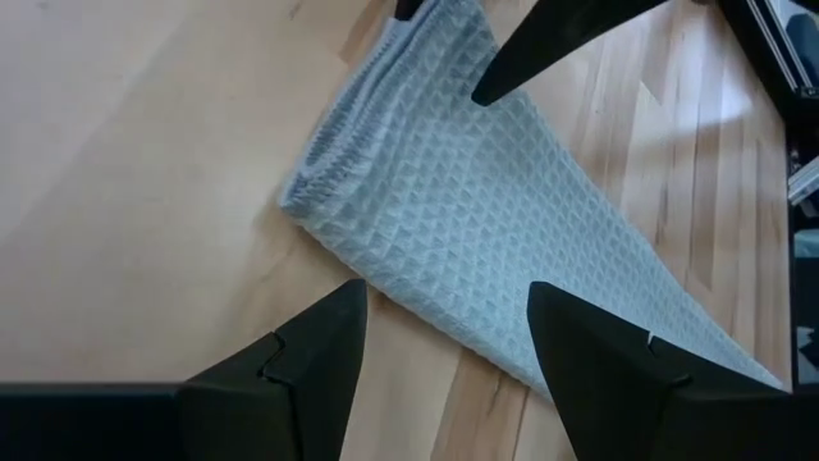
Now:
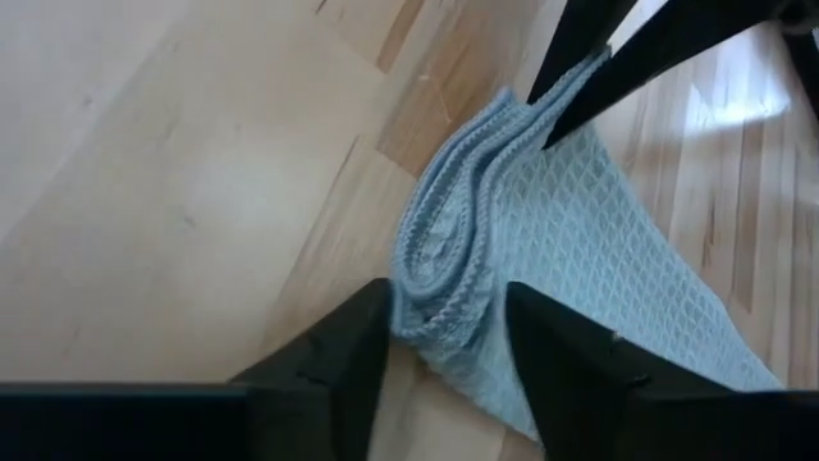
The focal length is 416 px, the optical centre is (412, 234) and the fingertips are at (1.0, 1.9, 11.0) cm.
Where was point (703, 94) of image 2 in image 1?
[653, 93]
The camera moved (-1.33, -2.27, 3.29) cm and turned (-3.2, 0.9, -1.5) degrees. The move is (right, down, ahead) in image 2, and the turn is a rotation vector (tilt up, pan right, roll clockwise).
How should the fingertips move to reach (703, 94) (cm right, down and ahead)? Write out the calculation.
In image 1: (653, 93)
Lens distortion: small
Corrected for the turn = (653, 93) rotated by (3.2, -0.9, 1.5) degrees = (653, 74)
Shift in x = 653 - 703 = -50 px
Pixels from centre = 653 - 412 = 241 px
Depth = (focal length * move right - pixels from centre * move ahead) / shift = (416 * (-1.33) - 241 * 3.29) / (-50) = (-553.28 - 792.89) / (-50) = -1346.17 / (-50) = 26.9 cm
Right of the camera ~ 19.0 cm
Down from the camera ~ -9.3 cm
From the fingertips = (right, down, depth) - fingertips = (19.0, -9.3, 26.9) - (1.0, 1.9, 11.0) = (18.0, -11.2, 15.9) cm
Between the fingers? no
